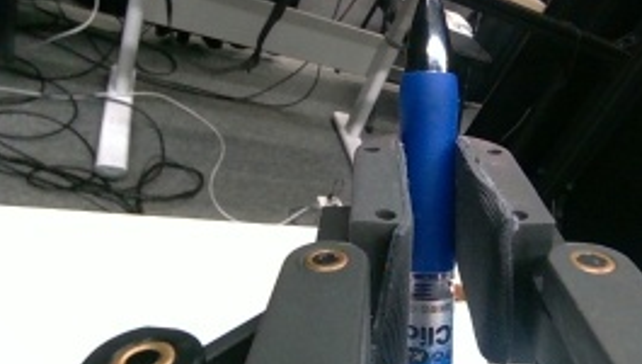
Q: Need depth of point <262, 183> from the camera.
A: roughly 5.0 feet
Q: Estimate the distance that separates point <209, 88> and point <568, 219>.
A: roughly 4.0 feet
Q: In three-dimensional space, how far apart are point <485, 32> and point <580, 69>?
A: roughly 2.9 feet
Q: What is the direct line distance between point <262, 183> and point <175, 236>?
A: roughly 3.7 feet
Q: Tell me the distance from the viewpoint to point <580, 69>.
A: roughly 4.0 feet
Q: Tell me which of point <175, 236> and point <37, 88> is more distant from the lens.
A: point <37, 88>
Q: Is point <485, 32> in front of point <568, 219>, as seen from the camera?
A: no
